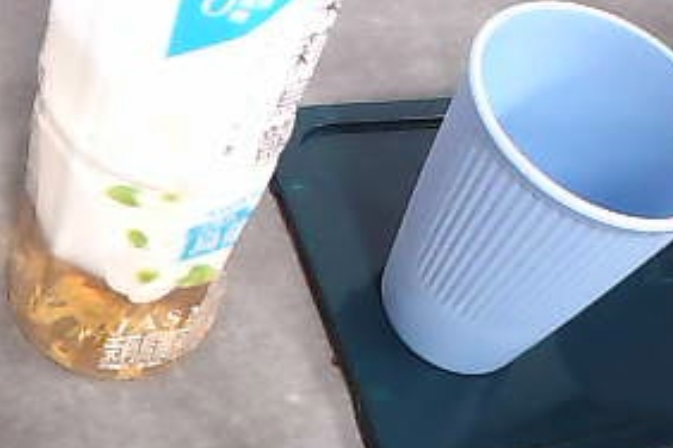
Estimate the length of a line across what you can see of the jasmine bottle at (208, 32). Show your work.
Physical size ~ 5.9 cm
Endpoints: (48, 8), (320, 49)
Size in the image = sqrt((320 - 48)**2 + (49 - 8)**2) = 275 px
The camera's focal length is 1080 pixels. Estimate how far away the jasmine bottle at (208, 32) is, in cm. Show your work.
Distance from the camera = focal length * physical size / size in the image = 1080 * 5.9 / 275 = 23.2 cm
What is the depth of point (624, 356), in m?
0.40
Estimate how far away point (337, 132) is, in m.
0.41
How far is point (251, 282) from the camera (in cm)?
37.2
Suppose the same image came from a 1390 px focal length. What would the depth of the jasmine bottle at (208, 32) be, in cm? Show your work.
Distance from the camera = focal length * physical size / size in the image = 1390 * 5.9 / 275 = 29.8 cm
